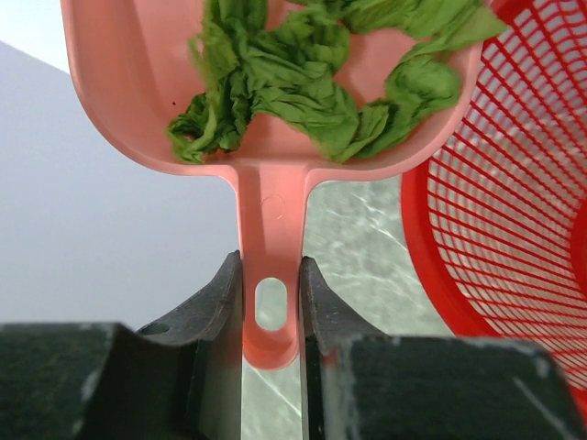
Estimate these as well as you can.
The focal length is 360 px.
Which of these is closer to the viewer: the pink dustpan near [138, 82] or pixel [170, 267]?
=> The pink dustpan near [138, 82], I think.
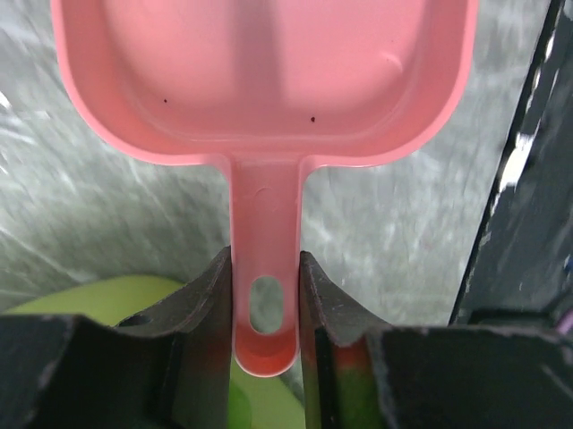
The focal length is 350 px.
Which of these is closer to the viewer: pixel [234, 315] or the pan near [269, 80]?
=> Pixel [234, 315], I think.
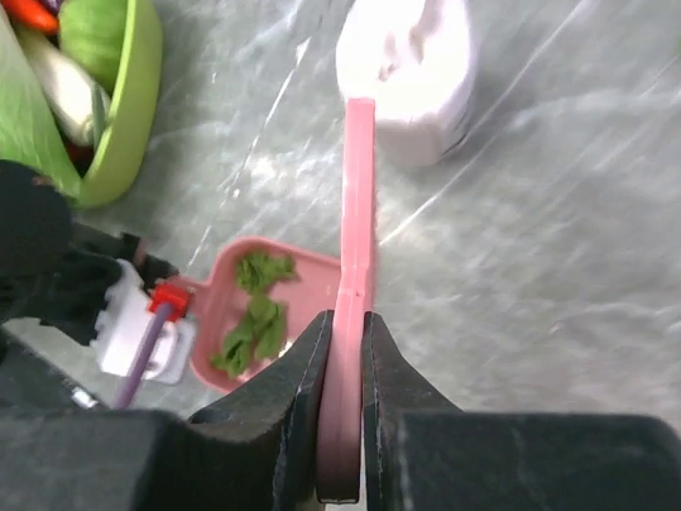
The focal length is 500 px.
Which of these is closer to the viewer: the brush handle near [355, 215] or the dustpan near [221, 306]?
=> The brush handle, I think.
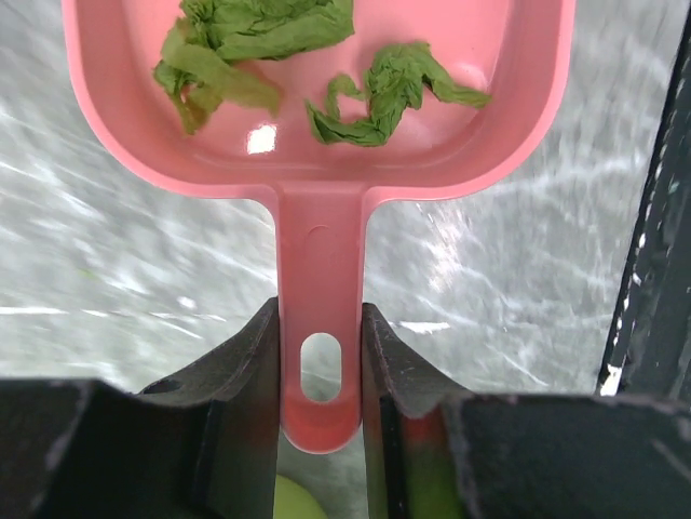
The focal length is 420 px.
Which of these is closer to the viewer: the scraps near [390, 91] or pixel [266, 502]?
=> Pixel [266, 502], I think.
